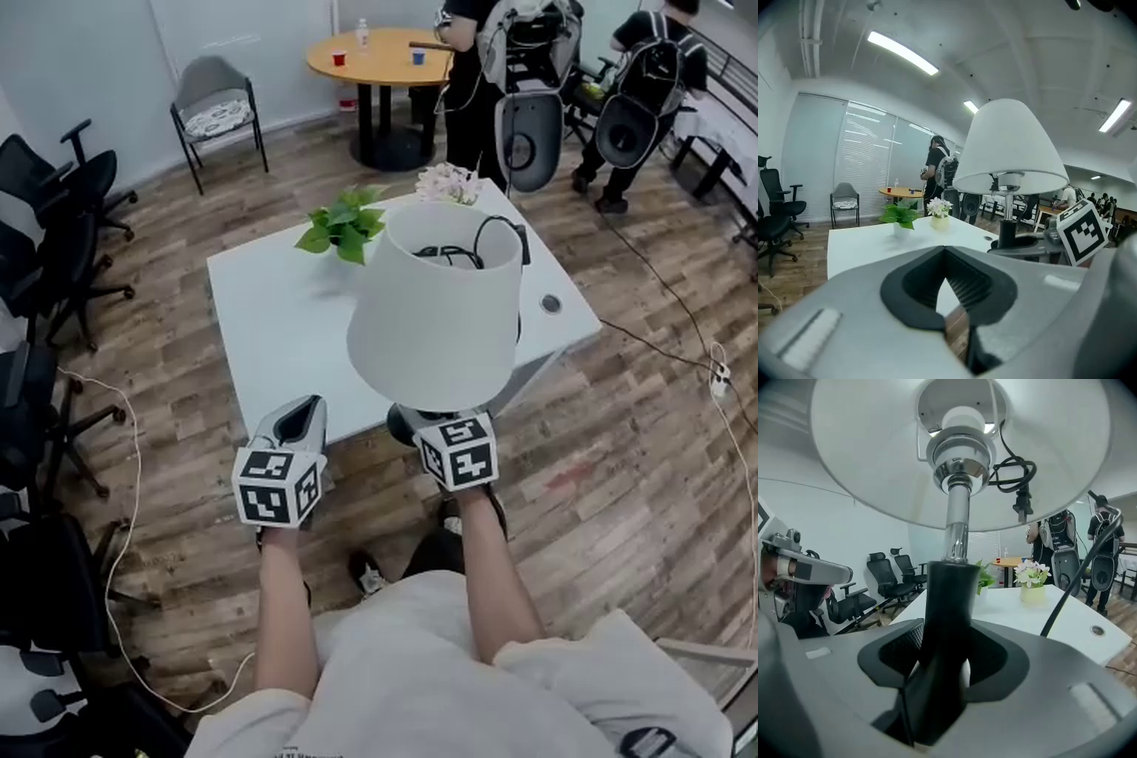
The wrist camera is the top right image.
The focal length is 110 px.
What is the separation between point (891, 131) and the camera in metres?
2.097

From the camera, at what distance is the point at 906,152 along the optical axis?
246.8cm

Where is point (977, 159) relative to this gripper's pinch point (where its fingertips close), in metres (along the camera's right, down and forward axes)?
(0.039, -0.097, 0.044)

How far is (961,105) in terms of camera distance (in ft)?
9.573

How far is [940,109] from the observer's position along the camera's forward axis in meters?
2.821

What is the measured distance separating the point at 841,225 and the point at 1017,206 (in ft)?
14.156

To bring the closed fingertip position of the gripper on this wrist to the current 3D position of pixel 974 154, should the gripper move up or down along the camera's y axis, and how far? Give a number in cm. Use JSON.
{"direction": "up", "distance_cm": 10.7}

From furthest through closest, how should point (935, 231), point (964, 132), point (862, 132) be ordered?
point (964, 132) > point (862, 132) > point (935, 231)

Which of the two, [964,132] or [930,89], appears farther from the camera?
[964,132]

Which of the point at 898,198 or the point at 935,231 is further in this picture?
the point at 898,198

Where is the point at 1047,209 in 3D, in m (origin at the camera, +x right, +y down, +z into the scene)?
(2.516, 0.486, 2.288)

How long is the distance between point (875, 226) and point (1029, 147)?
2.415 ft

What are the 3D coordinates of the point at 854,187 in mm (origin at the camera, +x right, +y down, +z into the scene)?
(-1769, -54, 1761)

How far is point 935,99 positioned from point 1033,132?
3.468 meters

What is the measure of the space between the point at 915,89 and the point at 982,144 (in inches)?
126.64

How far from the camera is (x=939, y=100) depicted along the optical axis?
2657mm

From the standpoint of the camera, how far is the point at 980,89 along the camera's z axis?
2228 millimetres

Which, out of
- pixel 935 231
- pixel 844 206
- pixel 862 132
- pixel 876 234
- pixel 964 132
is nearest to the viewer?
pixel 876 234

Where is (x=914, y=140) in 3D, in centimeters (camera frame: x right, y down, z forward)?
(-79.9, -119.3, 255.2)

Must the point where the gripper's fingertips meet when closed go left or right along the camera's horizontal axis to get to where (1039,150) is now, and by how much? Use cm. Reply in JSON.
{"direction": "right", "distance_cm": 11.3}

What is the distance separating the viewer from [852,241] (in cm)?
38.3

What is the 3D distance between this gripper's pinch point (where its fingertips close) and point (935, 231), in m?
0.603

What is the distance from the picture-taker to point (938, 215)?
0.668 meters

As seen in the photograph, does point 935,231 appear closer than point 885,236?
No

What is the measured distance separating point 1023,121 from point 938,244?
0.581m

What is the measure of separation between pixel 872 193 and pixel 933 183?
1.517m

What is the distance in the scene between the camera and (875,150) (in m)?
1.942
